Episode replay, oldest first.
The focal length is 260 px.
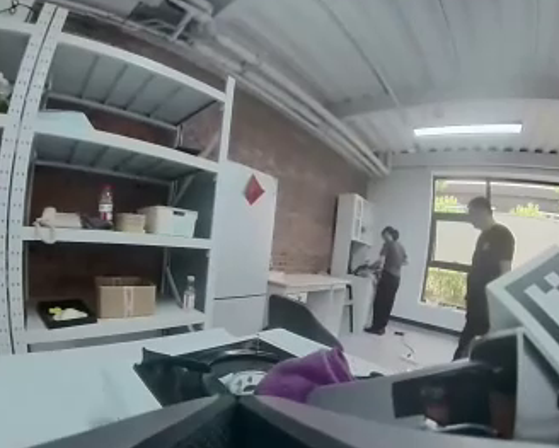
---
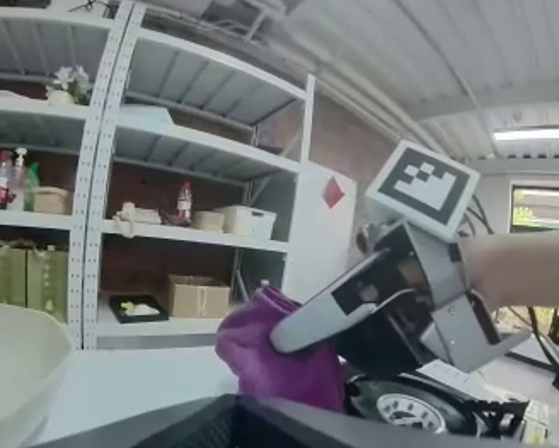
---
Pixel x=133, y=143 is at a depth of 1.14 metres.
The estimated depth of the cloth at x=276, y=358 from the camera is 0.18 metres.
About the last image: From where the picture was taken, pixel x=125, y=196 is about 1.40 metres away.
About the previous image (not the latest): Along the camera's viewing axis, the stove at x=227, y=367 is 0.28 metres out.
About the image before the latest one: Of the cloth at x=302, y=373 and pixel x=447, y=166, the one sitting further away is pixel x=447, y=166.
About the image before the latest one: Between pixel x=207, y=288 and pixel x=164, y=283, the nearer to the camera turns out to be pixel x=207, y=288.
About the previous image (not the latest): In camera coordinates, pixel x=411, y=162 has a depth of 4.44 metres.
